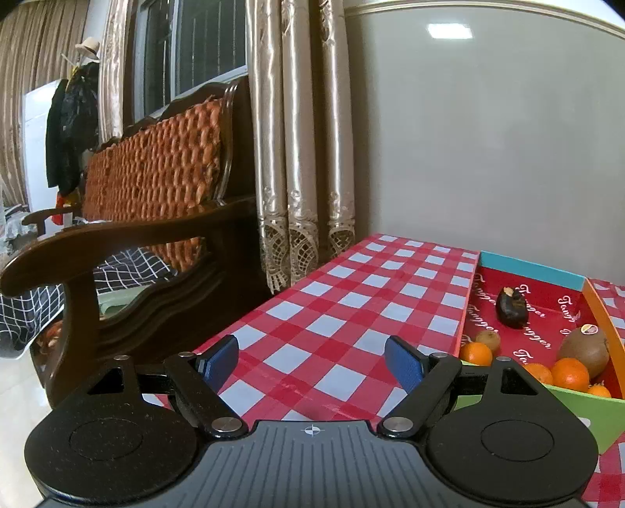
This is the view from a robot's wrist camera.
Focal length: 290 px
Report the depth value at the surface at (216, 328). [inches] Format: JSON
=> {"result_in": 27}
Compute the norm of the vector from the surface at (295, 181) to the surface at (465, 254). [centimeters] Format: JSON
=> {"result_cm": 35}
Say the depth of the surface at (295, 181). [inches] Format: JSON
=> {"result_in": 22}
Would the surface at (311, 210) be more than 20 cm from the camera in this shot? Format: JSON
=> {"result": true}
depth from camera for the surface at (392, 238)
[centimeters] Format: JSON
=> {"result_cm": 58}
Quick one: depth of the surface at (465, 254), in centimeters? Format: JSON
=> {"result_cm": 49}
